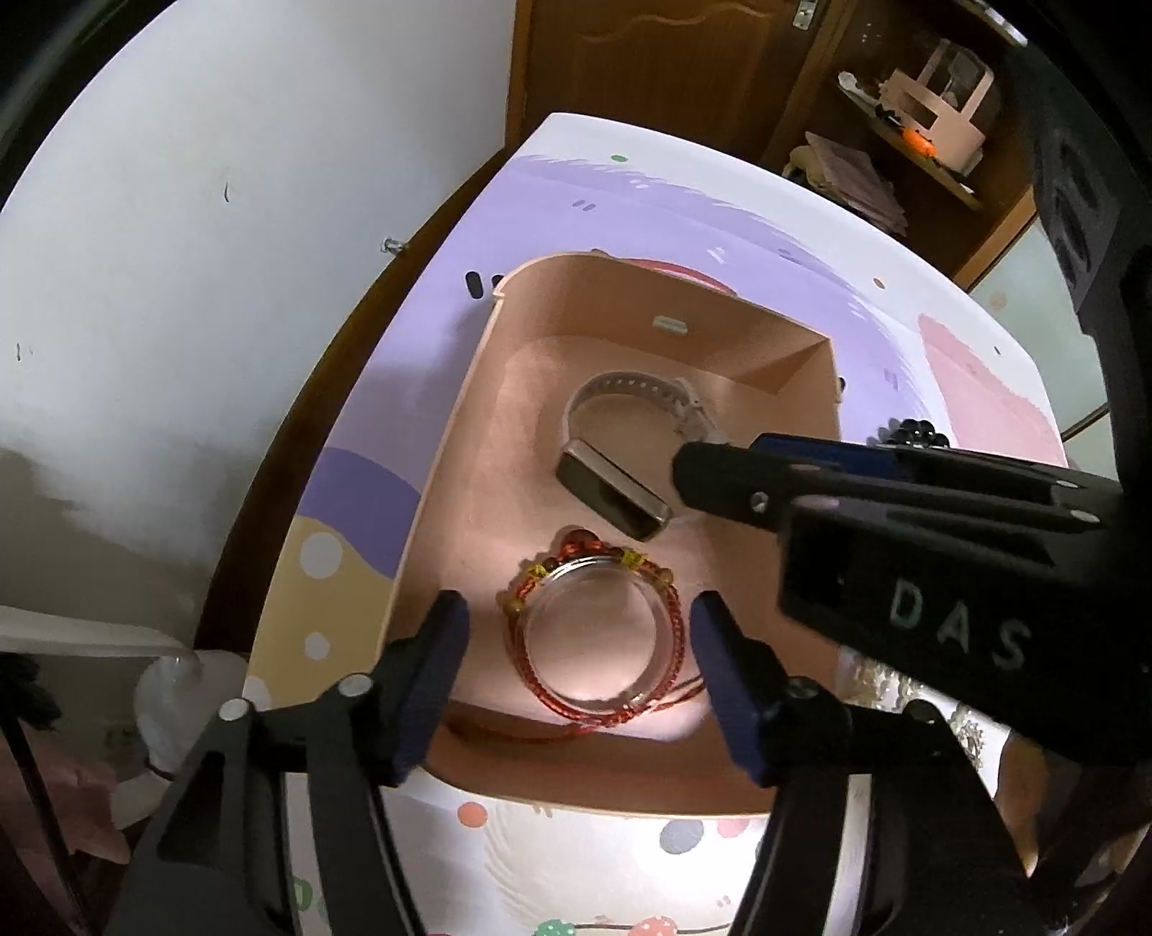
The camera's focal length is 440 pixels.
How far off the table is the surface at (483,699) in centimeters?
0.0
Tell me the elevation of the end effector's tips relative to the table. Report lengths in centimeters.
1.9
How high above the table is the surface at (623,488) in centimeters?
2.5
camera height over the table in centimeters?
15.2
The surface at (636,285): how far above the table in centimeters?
3.9
